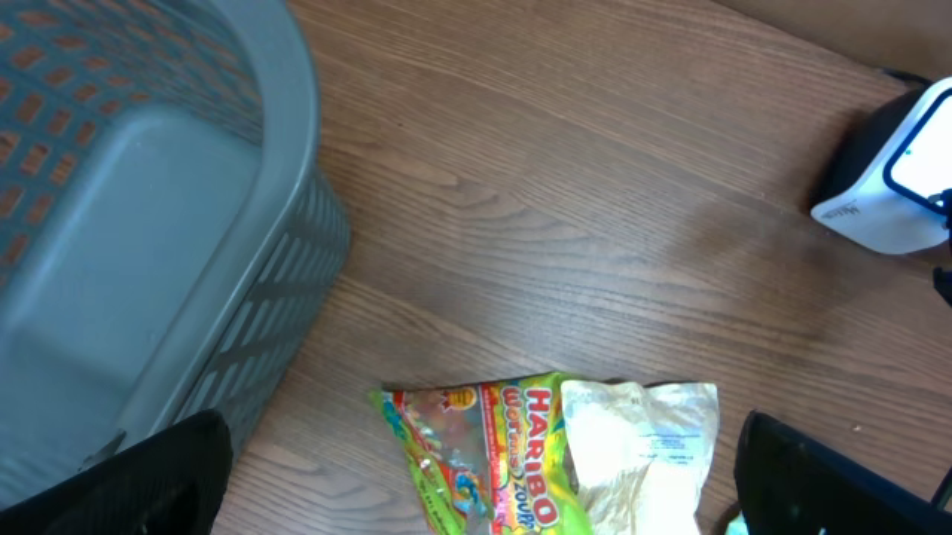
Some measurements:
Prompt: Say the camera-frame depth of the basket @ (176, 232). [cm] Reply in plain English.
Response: Looking through the camera, the basket @ (176, 232) is about 42.6 centimeters away.

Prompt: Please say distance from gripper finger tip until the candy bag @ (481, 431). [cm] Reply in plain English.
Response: The distance from the fingertips to the candy bag @ (481, 431) is 31.1 centimeters.

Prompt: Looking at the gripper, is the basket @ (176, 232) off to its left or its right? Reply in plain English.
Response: Relative to the gripper, the basket @ (176, 232) is on the left.

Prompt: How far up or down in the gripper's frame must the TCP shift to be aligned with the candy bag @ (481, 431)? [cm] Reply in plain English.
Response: The gripper's vertical error to the candy bag @ (481, 431), expressed in its own frame, is 21.7 centimeters down.

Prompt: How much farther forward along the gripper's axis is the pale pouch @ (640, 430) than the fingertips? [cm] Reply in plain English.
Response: Counting only the direction the gripper points, the pale pouch @ (640, 430) is ahead of the jaw tips by 21.7 centimeters.

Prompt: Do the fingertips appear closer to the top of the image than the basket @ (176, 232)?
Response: No.

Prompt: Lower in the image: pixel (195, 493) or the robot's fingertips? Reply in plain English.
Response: In the image, pixel (195, 493) appears lower than the robot's fingertips.

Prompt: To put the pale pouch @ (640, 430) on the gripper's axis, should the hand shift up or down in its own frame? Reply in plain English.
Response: To aim directly at the pale pouch @ (640, 430), the end effector must shift, in its own frame, down.

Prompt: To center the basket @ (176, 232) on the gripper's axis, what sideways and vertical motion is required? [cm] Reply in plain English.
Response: The in-plane displacement from the gripper axis to the basket @ (176, 232) amounts to 26.9 centimeters left and 8.5 centimeters down.

